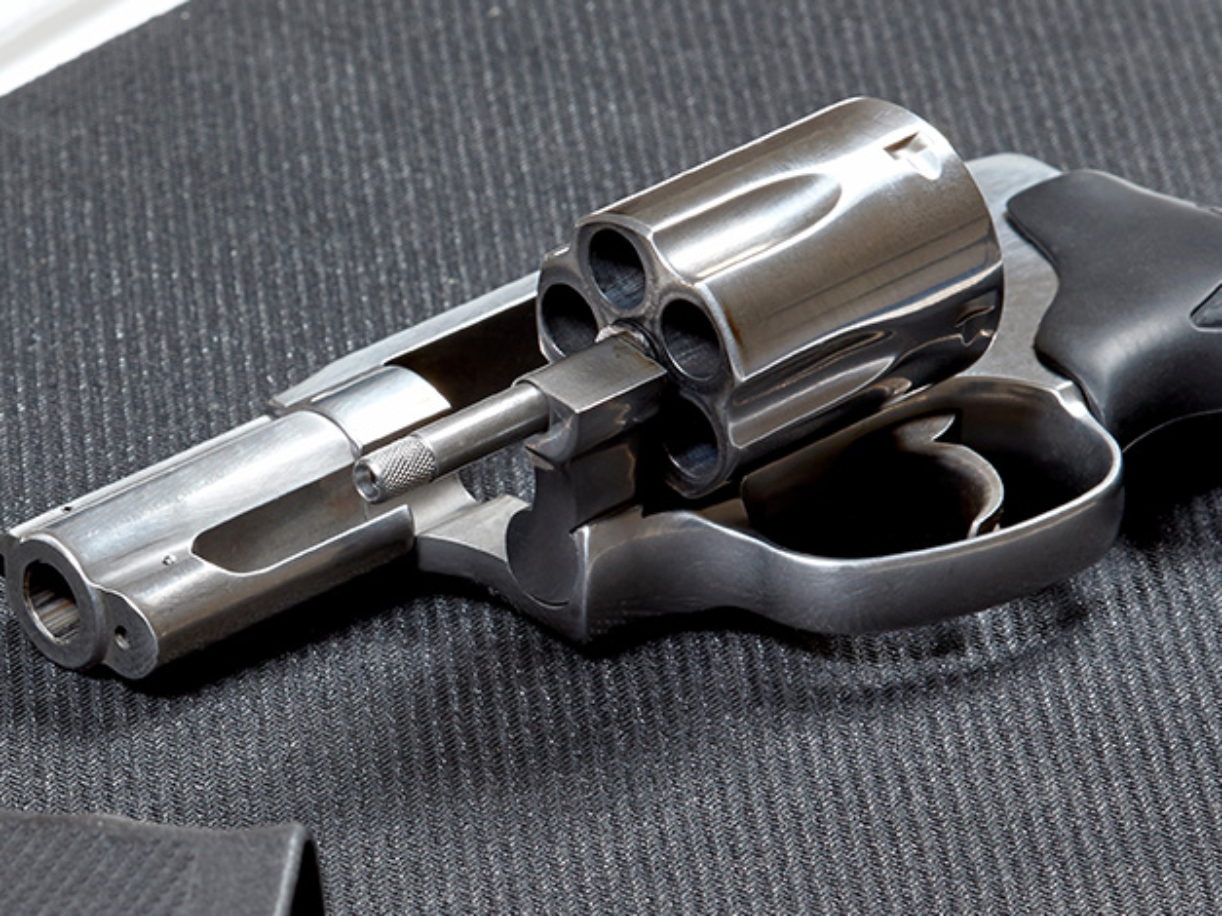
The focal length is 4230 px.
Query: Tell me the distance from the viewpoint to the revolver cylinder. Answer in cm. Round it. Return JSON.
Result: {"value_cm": 45}
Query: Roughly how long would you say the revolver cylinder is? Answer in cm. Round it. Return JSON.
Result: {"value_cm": 5}
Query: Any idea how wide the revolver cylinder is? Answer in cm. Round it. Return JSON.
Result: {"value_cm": 3}
